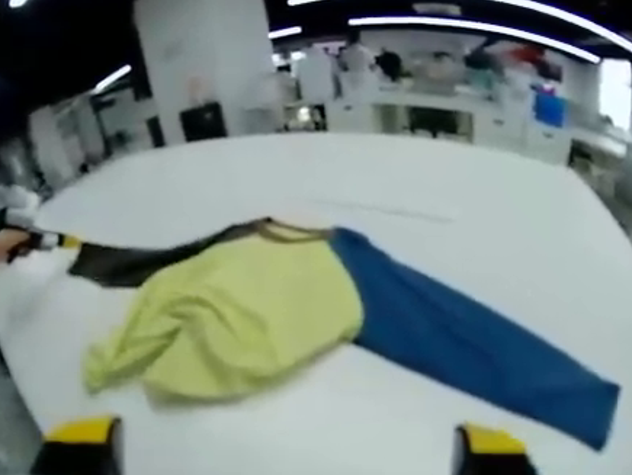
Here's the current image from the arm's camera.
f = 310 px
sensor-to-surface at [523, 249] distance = 0.41 metres
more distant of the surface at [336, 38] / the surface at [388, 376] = The surface at [336, 38]
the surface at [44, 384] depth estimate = 0.25 metres
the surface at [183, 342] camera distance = 0.26 metres
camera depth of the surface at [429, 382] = 0.25 metres
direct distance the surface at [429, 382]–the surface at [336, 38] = 6.07 metres
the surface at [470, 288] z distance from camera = 0.35 metres
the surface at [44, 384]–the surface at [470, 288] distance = 0.58 metres
